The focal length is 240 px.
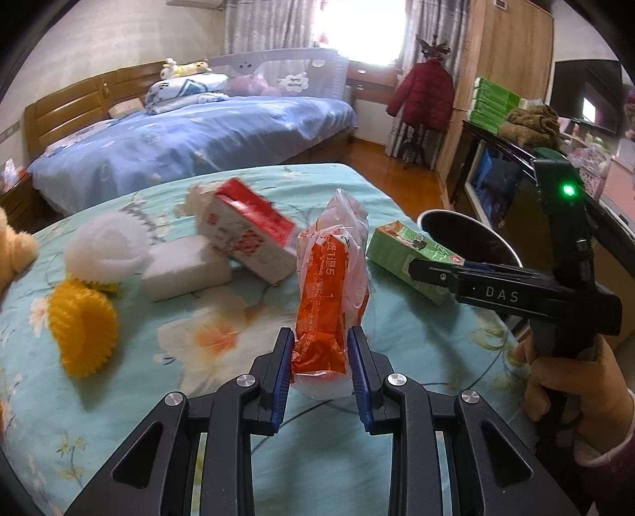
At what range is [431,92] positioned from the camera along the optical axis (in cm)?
149.3

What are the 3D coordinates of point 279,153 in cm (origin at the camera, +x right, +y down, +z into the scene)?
(-15.3, -44.0, 81.9)

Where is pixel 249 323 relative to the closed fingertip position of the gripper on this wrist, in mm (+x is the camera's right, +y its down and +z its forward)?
(-54, 4, 48)

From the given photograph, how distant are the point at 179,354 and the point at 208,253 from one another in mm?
84

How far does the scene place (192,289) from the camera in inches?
7.28

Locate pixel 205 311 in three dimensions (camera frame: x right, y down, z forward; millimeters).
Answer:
(-93, 31, 180)

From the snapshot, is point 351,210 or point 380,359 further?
point 351,210

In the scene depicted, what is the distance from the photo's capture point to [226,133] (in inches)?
21.63

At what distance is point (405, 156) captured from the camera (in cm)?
211.9

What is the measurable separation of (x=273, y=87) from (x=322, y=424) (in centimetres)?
225.8

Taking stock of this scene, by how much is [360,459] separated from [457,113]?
6.979ft

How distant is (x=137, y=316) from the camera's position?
0.164m

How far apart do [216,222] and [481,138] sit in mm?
1303

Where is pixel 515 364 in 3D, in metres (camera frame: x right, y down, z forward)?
(0.183, 0.086, 0.165)

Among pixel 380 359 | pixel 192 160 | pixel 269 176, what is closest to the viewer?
pixel 380 359

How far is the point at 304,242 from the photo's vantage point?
5.30 inches

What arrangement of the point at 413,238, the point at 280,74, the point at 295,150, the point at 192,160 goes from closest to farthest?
the point at 413,238
the point at 192,160
the point at 295,150
the point at 280,74

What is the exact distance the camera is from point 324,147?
1275 millimetres

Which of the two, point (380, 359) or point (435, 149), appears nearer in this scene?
point (380, 359)

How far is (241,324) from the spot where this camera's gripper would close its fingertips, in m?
0.076

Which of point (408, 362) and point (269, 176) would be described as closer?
point (408, 362)

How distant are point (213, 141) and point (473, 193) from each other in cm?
110.9

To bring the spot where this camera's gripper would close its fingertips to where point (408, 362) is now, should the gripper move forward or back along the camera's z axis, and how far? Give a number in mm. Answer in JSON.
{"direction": "forward", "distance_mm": 36}

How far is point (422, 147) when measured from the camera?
80.10 inches

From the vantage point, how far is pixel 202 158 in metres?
0.485

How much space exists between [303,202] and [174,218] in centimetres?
17.4

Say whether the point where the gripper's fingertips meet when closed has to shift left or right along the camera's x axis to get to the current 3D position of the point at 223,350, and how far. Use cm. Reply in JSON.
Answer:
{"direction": "left", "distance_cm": 7.0}
